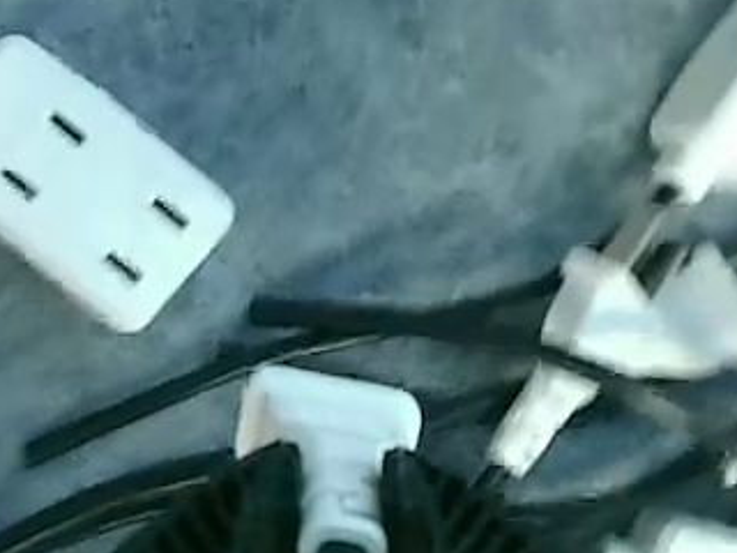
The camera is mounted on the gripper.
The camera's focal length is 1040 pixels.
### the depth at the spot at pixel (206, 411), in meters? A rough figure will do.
0.20 meters

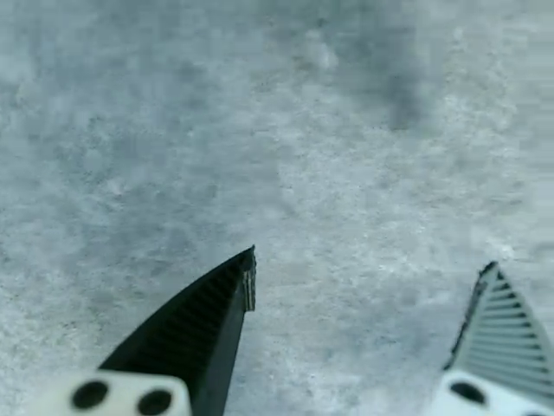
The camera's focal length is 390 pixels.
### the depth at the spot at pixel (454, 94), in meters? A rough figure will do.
0.16 meters

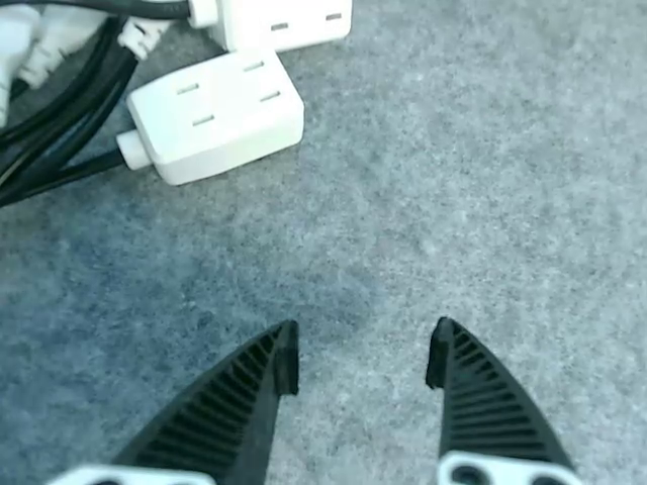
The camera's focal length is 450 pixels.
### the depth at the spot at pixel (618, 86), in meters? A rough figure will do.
0.20 meters

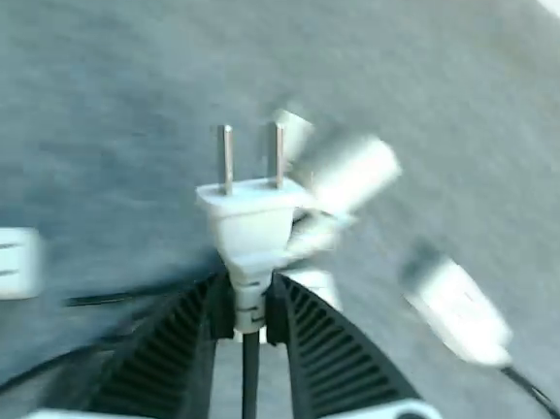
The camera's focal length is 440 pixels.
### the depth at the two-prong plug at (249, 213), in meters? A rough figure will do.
0.11 meters

